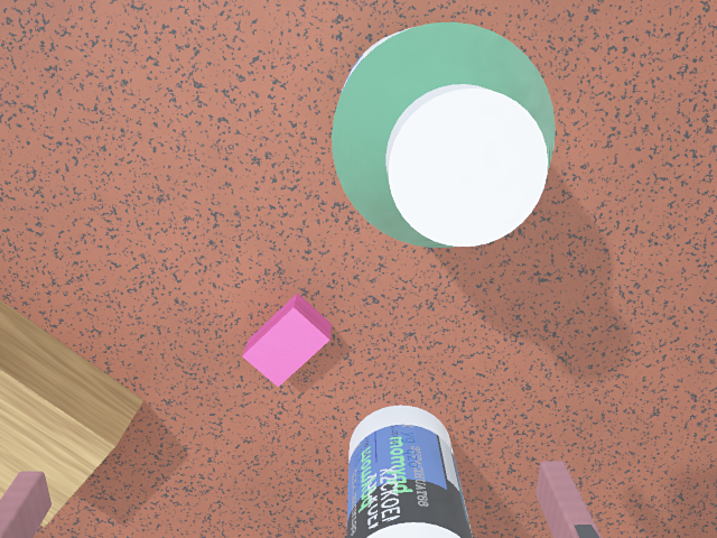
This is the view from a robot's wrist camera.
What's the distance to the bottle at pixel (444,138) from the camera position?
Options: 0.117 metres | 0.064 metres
0.117 metres
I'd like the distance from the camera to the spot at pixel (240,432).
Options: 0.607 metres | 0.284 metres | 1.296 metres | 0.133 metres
0.284 metres
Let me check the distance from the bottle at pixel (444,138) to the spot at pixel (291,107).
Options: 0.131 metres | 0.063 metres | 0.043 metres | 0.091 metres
0.131 metres
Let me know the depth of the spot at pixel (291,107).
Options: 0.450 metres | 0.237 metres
0.237 metres
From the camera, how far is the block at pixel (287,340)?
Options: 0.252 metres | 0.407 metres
0.252 metres
